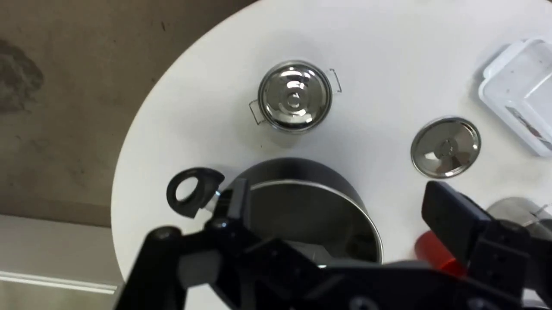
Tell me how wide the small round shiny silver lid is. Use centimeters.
9.7 centimeters.
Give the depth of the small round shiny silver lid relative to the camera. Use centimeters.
41.1 centimeters.
